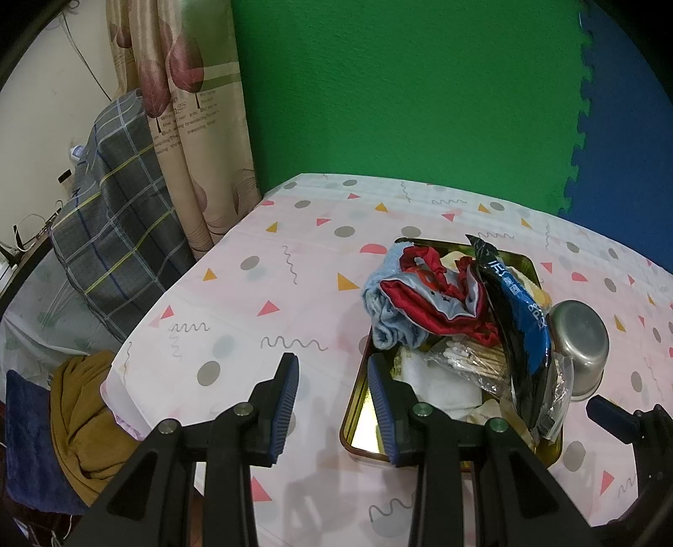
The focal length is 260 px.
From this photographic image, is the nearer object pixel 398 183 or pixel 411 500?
pixel 411 500

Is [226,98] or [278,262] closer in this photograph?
[278,262]

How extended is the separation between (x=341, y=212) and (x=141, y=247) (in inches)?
21.96

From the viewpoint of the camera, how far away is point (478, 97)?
1.039 feet

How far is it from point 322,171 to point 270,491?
63.4 centimetres

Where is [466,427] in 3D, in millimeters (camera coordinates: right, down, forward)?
(45, 46, 69)

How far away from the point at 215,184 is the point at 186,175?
2.63 inches

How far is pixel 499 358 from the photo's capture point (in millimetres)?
160

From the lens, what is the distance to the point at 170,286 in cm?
66.7

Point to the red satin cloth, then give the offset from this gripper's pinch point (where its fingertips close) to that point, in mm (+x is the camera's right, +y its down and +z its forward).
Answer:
(433,293), offset (73, -32, 47)

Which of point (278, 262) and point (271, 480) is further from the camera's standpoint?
point (278, 262)

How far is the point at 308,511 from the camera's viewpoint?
147 millimetres

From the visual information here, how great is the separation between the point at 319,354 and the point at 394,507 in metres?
0.163

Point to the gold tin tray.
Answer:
[357,424]

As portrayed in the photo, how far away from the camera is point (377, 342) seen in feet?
0.681

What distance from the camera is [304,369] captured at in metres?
0.242

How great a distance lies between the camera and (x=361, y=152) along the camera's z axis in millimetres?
518

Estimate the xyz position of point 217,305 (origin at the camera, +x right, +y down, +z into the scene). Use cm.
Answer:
(-15.5, 2.1, 32.4)

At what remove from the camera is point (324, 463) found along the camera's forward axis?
17.7cm
